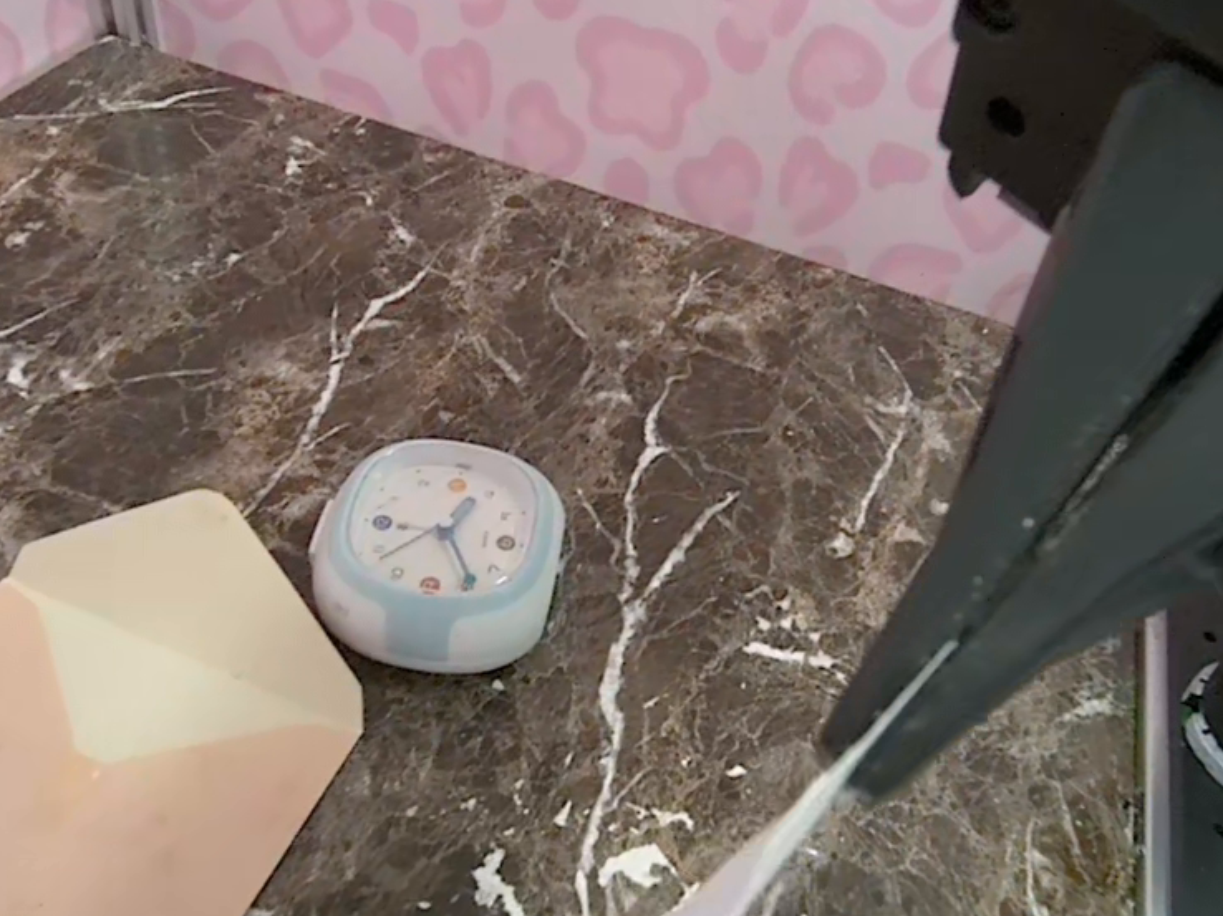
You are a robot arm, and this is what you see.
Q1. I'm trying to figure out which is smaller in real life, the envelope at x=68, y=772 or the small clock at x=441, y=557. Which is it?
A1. the small clock

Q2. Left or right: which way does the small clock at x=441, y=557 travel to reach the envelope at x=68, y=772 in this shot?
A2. left

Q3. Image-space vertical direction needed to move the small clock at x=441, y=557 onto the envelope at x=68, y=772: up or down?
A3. down

